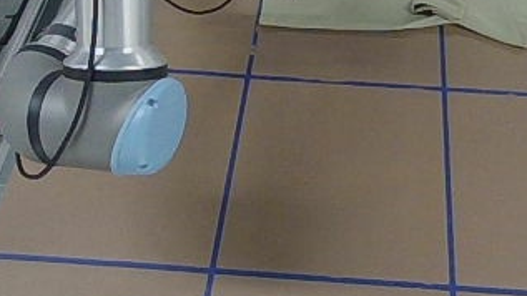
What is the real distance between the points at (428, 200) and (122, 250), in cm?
53.5
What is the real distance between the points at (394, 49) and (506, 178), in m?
0.358
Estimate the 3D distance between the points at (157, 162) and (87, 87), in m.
0.115
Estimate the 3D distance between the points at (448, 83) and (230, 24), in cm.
48.5
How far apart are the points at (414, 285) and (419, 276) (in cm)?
1.7
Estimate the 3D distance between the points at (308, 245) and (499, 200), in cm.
35.0
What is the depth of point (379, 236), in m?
1.057
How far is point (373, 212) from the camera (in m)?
1.083
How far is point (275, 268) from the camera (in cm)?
102.1
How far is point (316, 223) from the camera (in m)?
1.063
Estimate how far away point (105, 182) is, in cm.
111.4
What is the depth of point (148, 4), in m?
0.699
